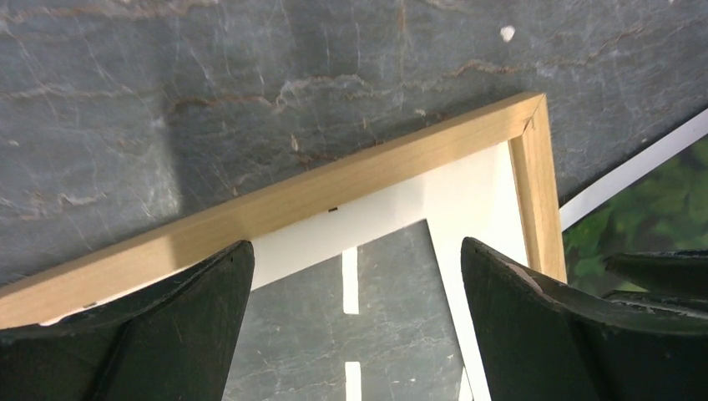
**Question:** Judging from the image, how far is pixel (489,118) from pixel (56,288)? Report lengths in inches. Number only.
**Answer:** 7.4

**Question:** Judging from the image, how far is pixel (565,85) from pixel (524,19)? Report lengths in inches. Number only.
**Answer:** 1.6

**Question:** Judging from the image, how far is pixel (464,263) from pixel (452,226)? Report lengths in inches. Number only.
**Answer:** 1.9

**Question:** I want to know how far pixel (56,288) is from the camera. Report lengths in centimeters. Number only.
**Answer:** 13.5

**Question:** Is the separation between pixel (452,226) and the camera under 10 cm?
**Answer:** Nope

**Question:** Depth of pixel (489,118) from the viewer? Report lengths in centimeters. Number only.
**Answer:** 16.1

